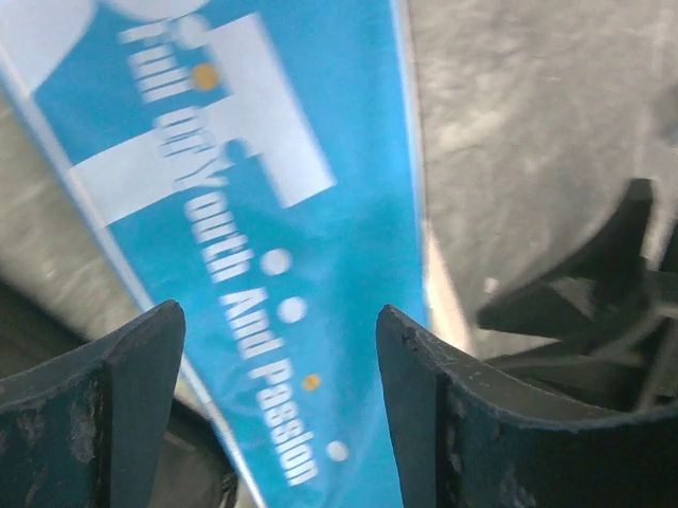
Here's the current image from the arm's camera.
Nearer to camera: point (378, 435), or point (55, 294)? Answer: point (55, 294)
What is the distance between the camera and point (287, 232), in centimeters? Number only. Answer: 20.6
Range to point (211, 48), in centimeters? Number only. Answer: 18.8
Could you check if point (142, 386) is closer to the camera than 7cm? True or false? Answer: False
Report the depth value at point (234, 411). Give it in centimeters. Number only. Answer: 21.3
